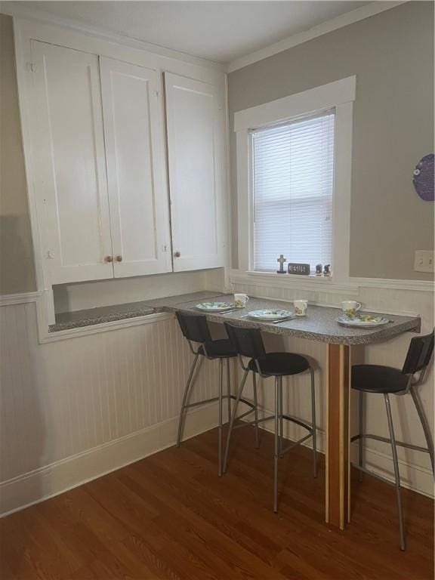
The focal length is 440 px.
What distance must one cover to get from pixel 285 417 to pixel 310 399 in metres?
0.30

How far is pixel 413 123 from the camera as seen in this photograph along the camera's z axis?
86.9 inches

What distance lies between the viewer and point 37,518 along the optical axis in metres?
2.25

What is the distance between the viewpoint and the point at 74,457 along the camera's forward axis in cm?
252

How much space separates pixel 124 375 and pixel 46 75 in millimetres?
1733

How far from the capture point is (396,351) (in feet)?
7.86

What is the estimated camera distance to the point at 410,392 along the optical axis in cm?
214

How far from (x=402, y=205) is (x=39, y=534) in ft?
8.03

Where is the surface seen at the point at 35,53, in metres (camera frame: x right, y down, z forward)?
(-0.93, -1.21, 2.25)

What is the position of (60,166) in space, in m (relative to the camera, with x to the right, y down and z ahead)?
(-0.86, -0.67, 2.40)

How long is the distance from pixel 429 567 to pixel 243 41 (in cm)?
291

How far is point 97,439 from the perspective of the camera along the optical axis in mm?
2619

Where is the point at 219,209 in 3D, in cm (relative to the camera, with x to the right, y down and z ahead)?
(1, -58, 318)

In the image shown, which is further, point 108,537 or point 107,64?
point 107,64

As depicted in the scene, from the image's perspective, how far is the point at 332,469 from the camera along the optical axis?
210 centimetres

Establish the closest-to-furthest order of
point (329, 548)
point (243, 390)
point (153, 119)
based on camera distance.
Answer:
1. point (329, 548)
2. point (153, 119)
3. point (243, 390)

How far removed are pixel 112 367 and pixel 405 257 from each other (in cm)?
178

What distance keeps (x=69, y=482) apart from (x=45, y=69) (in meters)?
2.26

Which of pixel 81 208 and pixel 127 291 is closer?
pixel 81 208

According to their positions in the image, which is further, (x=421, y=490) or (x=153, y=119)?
(x=153, y=119)

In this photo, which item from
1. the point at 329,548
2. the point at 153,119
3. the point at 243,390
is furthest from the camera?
the point at 243,390

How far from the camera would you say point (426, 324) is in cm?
225

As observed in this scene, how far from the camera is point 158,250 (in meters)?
2.88
